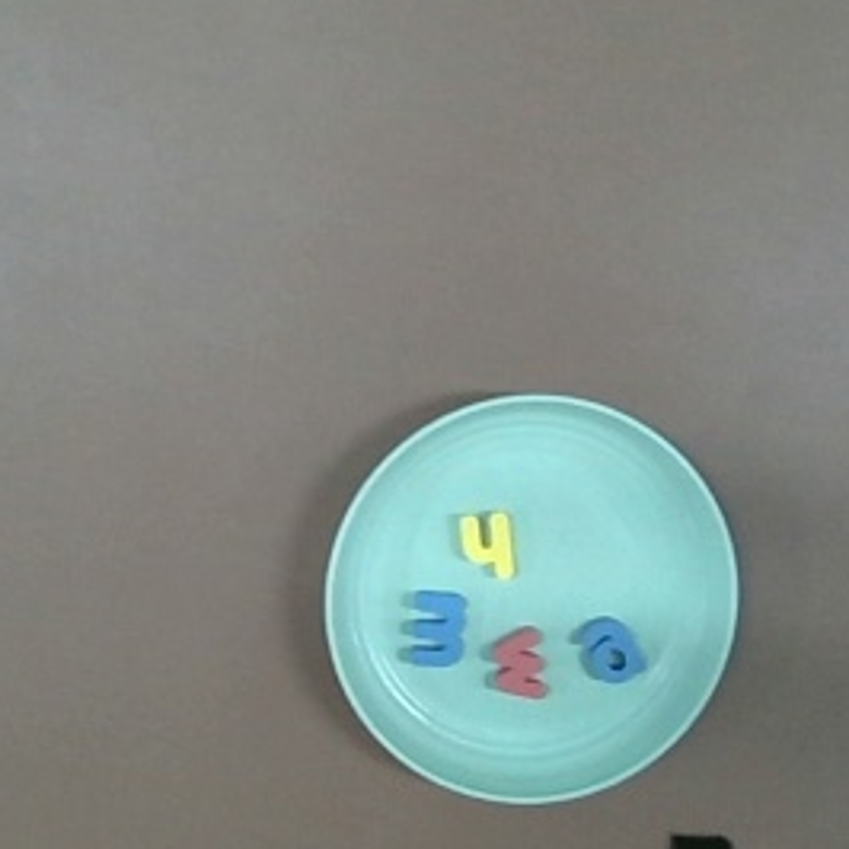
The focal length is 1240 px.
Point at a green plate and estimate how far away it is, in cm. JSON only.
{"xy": [620, 540], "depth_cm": 61.5}
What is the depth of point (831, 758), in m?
0.638
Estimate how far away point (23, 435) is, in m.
0.597
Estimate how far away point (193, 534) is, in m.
0.607
